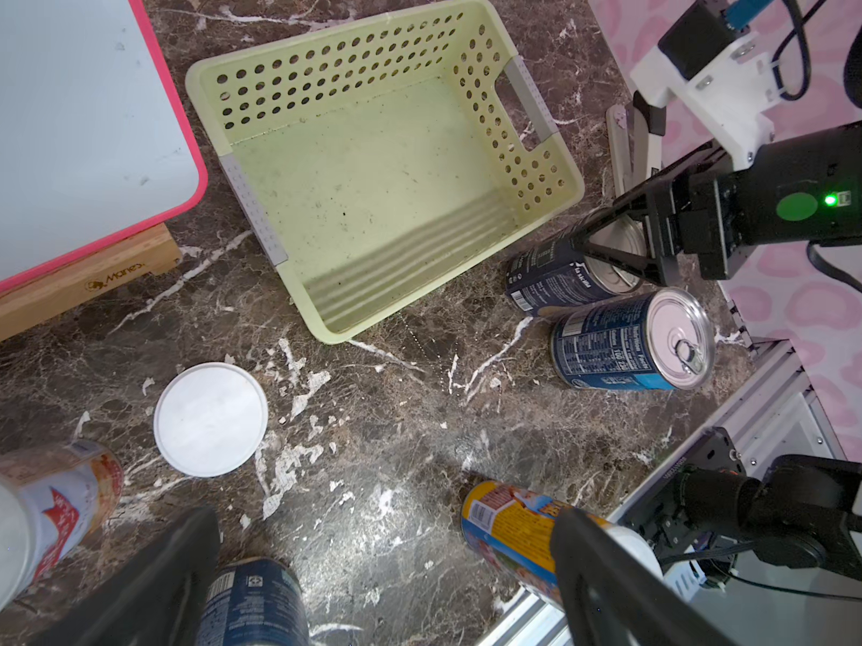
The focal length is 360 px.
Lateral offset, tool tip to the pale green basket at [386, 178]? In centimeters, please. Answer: 0.3 cm to the right
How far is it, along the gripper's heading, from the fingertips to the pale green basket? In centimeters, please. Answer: 33.7 cm
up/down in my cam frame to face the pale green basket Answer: up
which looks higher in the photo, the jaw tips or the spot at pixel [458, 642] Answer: the jaw tips
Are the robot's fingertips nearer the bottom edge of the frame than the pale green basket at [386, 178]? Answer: yes
